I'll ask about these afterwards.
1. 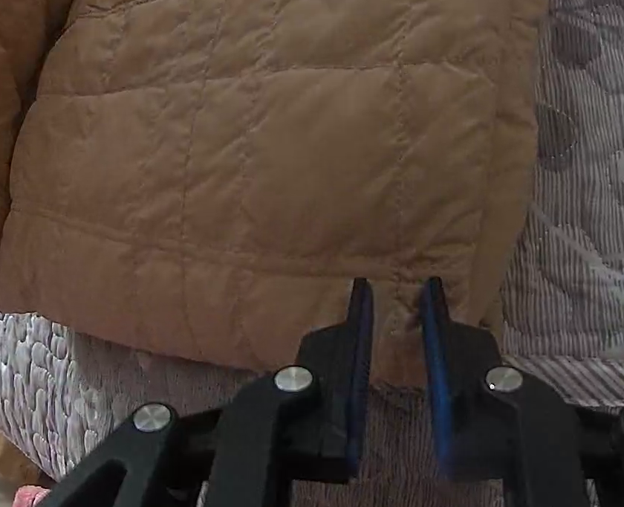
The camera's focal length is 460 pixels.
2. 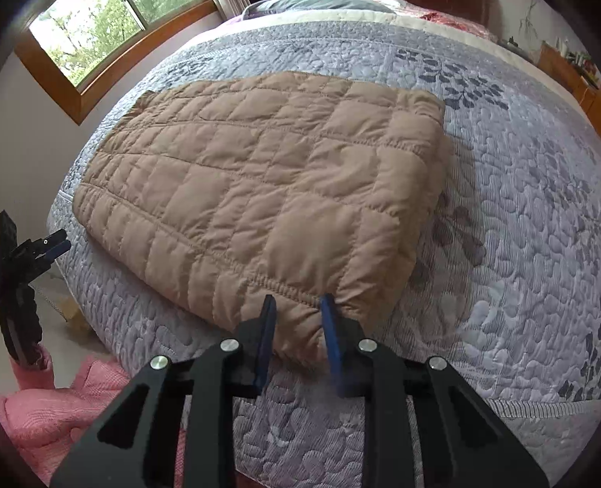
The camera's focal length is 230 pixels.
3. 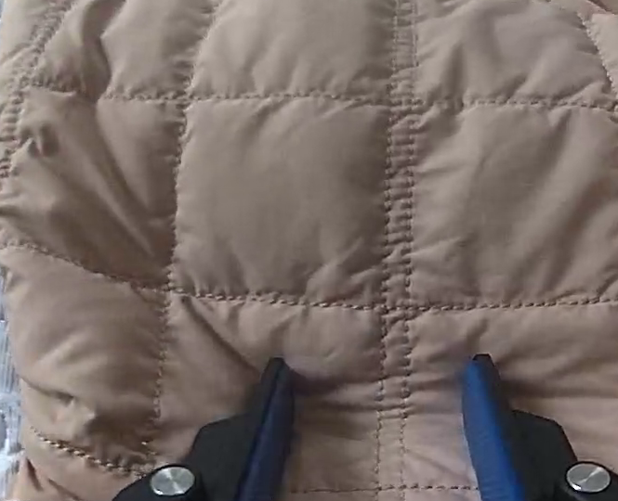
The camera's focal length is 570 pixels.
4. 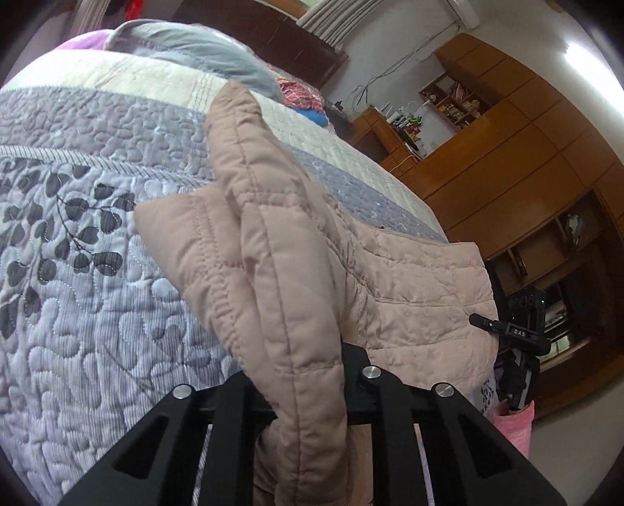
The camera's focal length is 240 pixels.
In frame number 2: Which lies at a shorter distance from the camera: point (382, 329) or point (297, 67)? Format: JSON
{"estimate": "point (382, 329)"}

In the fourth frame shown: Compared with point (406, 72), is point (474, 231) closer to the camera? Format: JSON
{"estimate": true}

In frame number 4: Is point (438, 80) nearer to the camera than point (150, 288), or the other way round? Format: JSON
{"estimate": "point (150, 288)"}

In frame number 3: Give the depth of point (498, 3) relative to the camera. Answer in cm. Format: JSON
{"estimate_cm": 14.6}

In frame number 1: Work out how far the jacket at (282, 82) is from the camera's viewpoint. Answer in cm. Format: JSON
{"estimate_cm": 14.4}

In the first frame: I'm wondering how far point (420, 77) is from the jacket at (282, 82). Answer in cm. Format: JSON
{"estimate_cm": 4.7}

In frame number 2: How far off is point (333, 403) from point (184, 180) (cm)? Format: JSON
{"estimate_cm": 22.2}

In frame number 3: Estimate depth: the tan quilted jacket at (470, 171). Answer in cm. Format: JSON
{"estimate_cm": 12.0}

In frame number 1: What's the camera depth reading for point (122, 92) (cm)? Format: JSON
{"estimate_cm": 18.0}

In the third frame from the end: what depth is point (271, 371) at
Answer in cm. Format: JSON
{"estimate_cm": 16.3}

